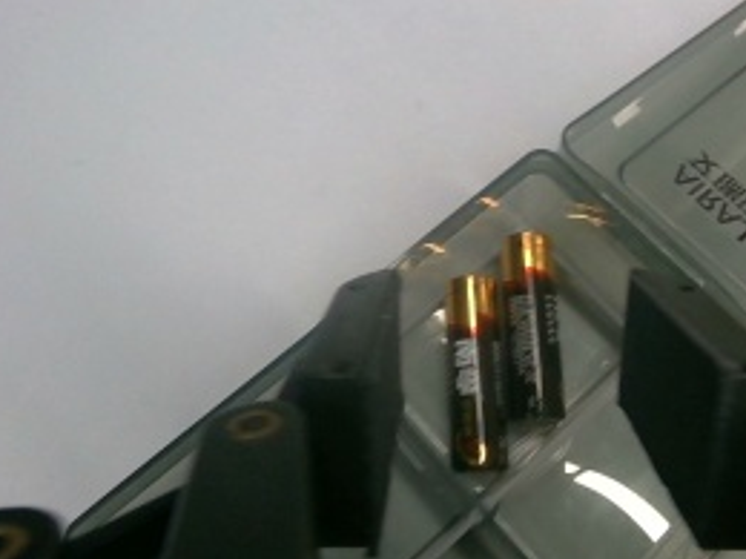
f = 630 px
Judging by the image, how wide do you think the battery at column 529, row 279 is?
1.3 cm
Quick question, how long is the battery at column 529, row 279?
4.8 cm
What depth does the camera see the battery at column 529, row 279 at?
16.2 cm
